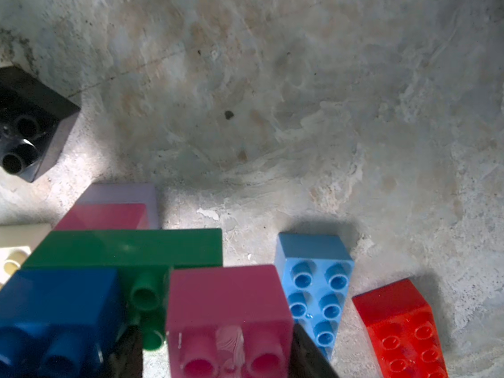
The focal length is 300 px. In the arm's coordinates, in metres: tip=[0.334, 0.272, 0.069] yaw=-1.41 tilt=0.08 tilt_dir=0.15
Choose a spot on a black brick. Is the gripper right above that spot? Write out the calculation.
Black brick: at (19, 123)
Where the gripper would land: (210, 340)
Gap right in the image: about -0.071 m
Gap up in the image: about 0.055 m
Image right, in the arm's axes = (cos(yaw), sin(yaw)) = (cos(-1.41), sin(-1.41)) = (0.160, -0.987)
Image up, in the arm's axes = (-sin(yaw), cos(yaw)) = (0.987, 0.160)
Move = gap right * image right + gap up * image up = -0.071 * (0.160, -0.987) + 0.055 * (0.987, 0.160) = (0.043, 0.079) m
Target = tip + move = (0.334, 0.272) + (0.043, 0.079) = (0.377, 0.351) m
Distance to move = sqrt(0.043^2 + 0.079^2) = 0.090 m
Lined up (within 0.02 m)? 0.090 >= 0.02, so no
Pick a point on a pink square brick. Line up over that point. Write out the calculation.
Pink square brick: at (228, 312)
Where the gripper would land: (210, 340)
Gap right in the image: about 0.004 m
Gap up in the image: about 0.024 m
Image right, in the arm's axes = (cos(yaw), sin(yaw)) = (cos(-1.41), sin(-1.41)) = (0.160, -0.987)
Image up, in the arm's axes = (-sin(yaw), cos(yaw)) = (0.987, 0.160)
Move = gap right * image right + gap up * image up = 0.004 * (0.160, -0.987) + 0.024 * (0.987, 0.160) = (0.024, 0.000) m
Target = tip + move = (0.334, 0.272) + (0.024, 0.000) = (0.358, 0.272) m
Distance to move = sqrt(0.024^2 + 0.000^2) = 0.024 m
Already lined up (within 0.02 m)? 0.024 >= 0.02, so no
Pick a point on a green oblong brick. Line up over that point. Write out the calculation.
Green oblong brick: at (129, 247)
Where the gripper would land: (210, 340)
Gap right in the image: about -0.027 m
Gap up in the image: about 0.023 m
Image right, in the arm's axes = (cos(yaw), sin(yaw)) = (cos(-1.41), sin(-1.41)) = (0.160, -0.987)
Image up, in the arm's axes = (-sin(yaw), cos(yaw)) = (0.987, 0.160)
Move = gap right * image right + gap up * image up = -0.027 * (0.160, -0.987) + 0.023 * (0.987, 0.160) = (0.018, 0.030) m
Target = tip + move = (0.334, 0.272) + (0.018, 0.030) = (0.352, 0.302) m
Distance to move = sqrt(0.018^2 + 0.030^2) = 0.035 m
Already lined up (within 0.02 m)? 0.035 >= 0.02, so no
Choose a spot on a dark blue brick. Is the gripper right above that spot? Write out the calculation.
Dark blue brick: at (49, 308)
Where the gripper would land: (210, 340)
Gap right in the image: about -0.042 m
Gap up in the image: about 0.022 m
Image right, in the arm's axes = (cos(yaw), sin(yaw)) = (cos(-1.41), sin(-1.41)) = (0.160, -0.987)
Image up, in the arm's axes = (-sin(yaw), cos(yaw)) = (0.987, 0.160)
Move = gap right * image right + gap up * image up = -0.042 * (0.160, -0.987) + 0.022 * (0.987, 0.160) = (0.015, 0.045) m
Target = tip + move = (0.334, 0.272) + (0.015, 0.045) = (0.349, 0.317) m
Distance to move = sqrt(0.015^2 + 0.045^2) = 0.047 m
Lined up (within 0.02 m)? 0.047 >= 0.02, so no
